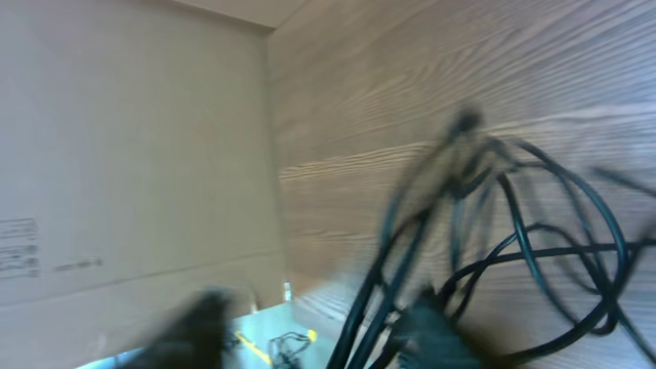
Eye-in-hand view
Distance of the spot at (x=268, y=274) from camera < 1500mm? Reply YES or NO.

YES

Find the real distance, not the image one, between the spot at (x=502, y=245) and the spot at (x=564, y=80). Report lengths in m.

0.223m

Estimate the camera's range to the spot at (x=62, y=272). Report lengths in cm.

64.4cm

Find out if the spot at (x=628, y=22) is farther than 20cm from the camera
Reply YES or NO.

YES

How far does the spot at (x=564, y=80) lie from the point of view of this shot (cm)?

39.0cm

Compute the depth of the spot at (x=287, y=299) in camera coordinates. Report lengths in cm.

93.8cm

